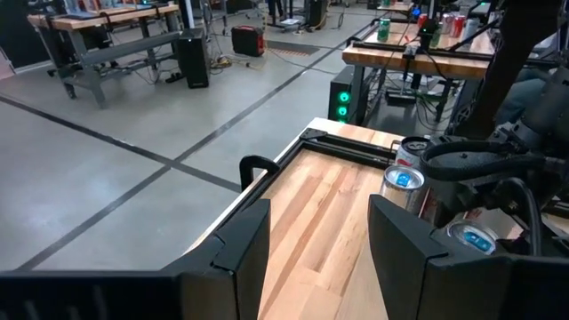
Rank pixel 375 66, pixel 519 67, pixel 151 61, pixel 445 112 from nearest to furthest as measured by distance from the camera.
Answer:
pixel 519 67 → pixel 375 66 → pixel 445 112 → pixel 151 61

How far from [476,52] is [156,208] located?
6.740 feet

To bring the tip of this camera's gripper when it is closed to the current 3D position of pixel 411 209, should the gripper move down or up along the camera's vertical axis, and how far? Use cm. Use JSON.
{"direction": "down", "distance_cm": 4.6}

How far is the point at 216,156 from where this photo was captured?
91.69 inches

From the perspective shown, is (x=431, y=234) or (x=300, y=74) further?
(x=300, y=74)

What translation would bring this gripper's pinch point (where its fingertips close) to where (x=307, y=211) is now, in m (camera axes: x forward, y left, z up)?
(0.486, -0.033, -0.081)

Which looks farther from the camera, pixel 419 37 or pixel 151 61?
pixel 151 61

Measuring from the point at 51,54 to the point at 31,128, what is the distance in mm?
1108

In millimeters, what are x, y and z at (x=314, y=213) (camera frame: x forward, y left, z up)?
(588, -57, -105)

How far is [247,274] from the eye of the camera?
7.0 centimetres

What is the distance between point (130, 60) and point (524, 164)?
465.1 cm

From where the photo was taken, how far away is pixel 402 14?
6.805 ft

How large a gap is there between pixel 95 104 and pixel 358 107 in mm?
2889

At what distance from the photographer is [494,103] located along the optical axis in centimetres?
49.1

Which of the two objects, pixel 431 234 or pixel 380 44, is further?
pixel 380 44

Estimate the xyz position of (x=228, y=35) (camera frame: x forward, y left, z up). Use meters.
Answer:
(5.541, 1.108, 2.462)

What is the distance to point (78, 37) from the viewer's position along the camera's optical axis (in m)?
2.834

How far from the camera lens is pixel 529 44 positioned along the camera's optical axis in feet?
1.349

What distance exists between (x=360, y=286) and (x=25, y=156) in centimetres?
300.7

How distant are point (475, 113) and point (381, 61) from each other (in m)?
1.199

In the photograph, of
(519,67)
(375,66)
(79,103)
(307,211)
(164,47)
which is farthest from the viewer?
(164,47)

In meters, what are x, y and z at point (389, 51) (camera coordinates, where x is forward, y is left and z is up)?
(1.654, -0.598, 0.643)

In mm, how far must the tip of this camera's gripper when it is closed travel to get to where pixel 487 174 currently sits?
205

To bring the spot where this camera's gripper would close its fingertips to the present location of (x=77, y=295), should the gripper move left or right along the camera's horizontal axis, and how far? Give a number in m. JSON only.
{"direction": "left", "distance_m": 0.036}

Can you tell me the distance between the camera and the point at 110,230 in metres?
1.685

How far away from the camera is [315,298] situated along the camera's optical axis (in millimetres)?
441

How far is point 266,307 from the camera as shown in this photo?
430 millimetres
